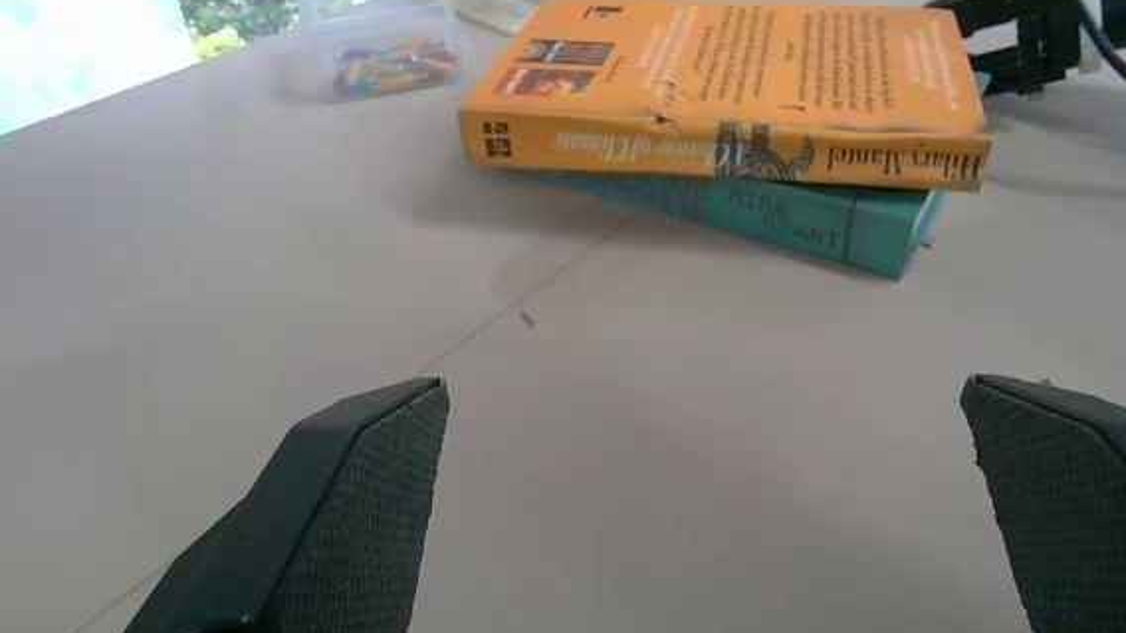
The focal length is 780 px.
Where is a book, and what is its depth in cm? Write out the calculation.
Location: (619, 86)
Opposite edges: (482, 78), (981, 101)
Size in the image = √((981 − 482)² + (101 − 78)²) = 500 px
True size ≈ 23.4 cm
Distance from the camera = focal length × true size / size in the image = 780 × 23.4 / 500 = 36.5 cm
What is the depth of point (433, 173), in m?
0.413
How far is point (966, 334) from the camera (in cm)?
31.0
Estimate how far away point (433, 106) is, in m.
0.475
